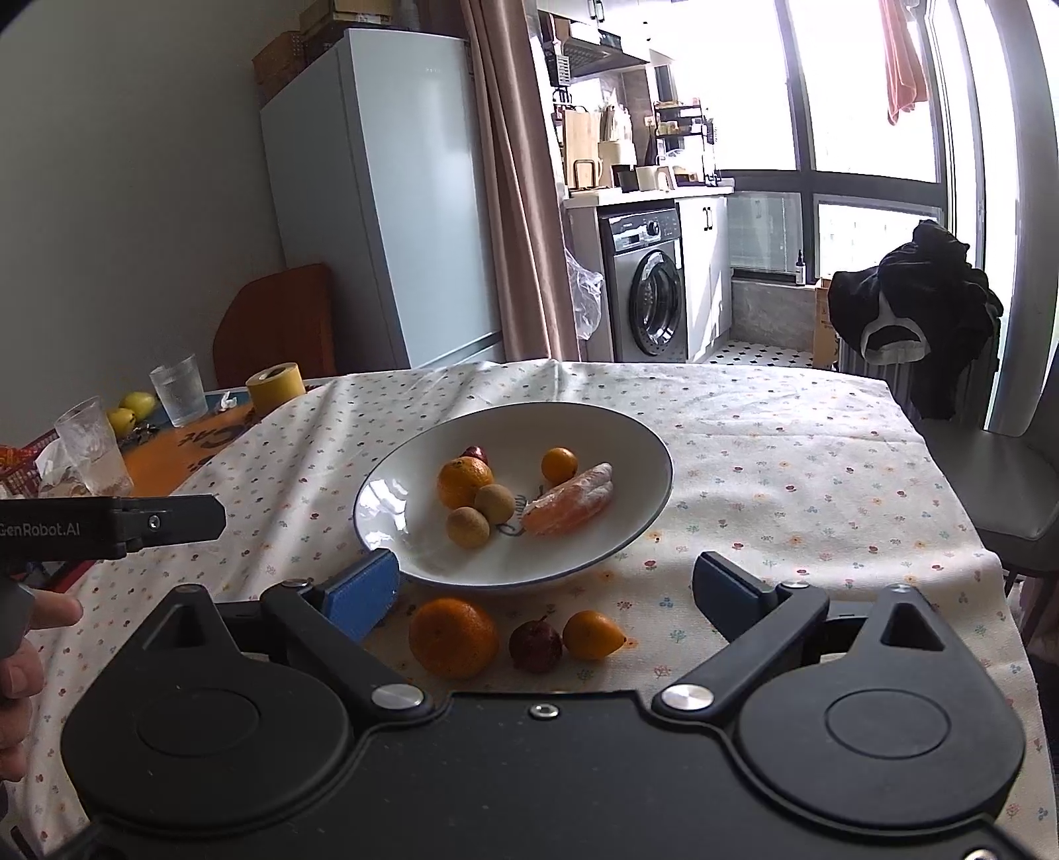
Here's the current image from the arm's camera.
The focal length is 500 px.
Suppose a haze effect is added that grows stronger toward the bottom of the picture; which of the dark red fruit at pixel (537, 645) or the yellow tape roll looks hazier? the dark red fruit
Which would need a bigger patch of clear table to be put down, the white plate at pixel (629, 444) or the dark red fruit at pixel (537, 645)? the white plate
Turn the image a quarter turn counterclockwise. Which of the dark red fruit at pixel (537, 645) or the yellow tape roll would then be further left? the yellow tape roll
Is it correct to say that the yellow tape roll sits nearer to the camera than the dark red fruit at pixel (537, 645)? no
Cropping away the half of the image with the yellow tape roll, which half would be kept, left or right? right
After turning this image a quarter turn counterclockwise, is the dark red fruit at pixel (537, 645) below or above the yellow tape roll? above
